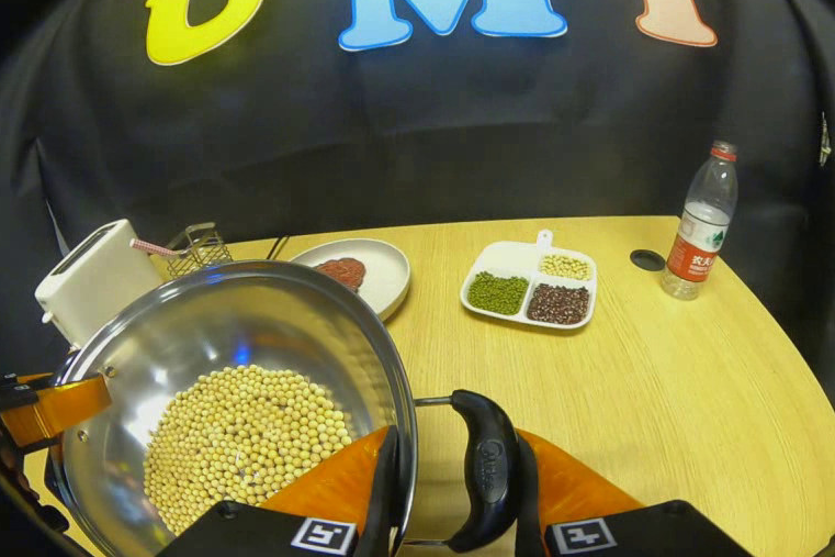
Ignore everything else; how wide is the plate at pixel x=509, y=257?
16.8 cm

which is nearer, the plate at pixel x=509, y=257 or the pot
The pot

